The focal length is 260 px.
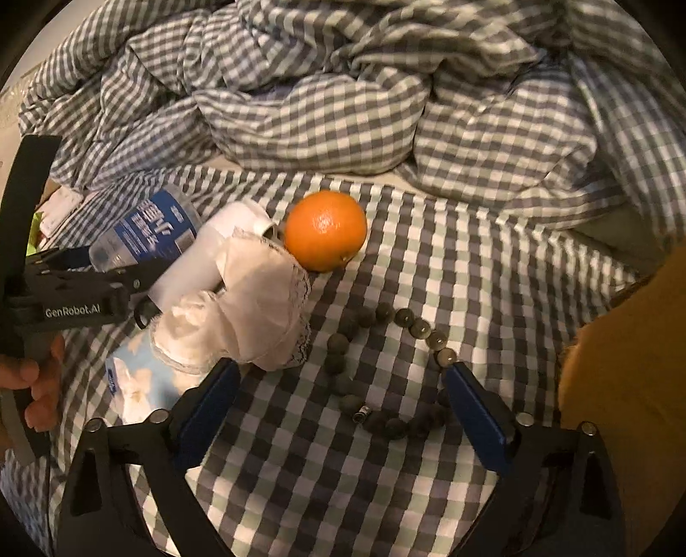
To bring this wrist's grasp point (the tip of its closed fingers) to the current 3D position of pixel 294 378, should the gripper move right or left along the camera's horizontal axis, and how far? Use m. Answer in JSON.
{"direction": "left", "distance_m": 0.027}

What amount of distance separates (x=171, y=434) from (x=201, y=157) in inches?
14.07

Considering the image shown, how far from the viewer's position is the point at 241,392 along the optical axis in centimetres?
13.0

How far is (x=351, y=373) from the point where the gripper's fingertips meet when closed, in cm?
1.3

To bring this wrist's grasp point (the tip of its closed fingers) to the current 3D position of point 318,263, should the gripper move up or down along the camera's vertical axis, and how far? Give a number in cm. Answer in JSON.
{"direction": "up", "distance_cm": 5.1}

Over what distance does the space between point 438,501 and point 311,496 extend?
62 millimetres

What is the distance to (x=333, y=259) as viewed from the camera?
0.16 m

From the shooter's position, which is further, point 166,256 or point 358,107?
point 358,107

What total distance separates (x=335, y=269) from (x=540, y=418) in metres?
0.17

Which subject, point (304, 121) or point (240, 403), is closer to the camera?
point (240, 403)

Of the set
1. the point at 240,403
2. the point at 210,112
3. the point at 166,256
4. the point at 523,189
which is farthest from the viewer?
the point at 210,112

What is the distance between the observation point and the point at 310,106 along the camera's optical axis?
0.21 meters

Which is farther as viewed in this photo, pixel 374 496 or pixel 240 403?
pixel 240 403

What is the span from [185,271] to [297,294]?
0.08m

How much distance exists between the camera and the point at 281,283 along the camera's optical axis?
0.419 ft

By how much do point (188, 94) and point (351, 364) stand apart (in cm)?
40.0

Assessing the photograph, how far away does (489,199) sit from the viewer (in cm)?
19.5

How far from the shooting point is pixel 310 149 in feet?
0.72

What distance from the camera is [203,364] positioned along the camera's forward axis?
0.337 ft

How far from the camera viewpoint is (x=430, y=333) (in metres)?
0.15

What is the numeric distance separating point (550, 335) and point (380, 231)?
0.15 meters

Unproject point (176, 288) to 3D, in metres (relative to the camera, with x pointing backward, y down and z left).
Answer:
(-0.143, 0.001, 0.105)

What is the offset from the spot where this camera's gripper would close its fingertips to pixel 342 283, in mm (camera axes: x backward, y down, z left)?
(-43, -39, 2)

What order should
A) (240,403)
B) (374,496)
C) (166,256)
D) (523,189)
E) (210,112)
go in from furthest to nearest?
1. (210,112)
2. (523,189)
3. (166,256)
4. (240,403)
5. (374,496)

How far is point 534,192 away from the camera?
17.7 cm

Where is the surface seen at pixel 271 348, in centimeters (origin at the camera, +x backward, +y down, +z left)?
(-11.6, 2.8, 3.3)

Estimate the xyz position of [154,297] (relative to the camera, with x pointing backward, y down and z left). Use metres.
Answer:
(-0.139, 0.006, 0.121)
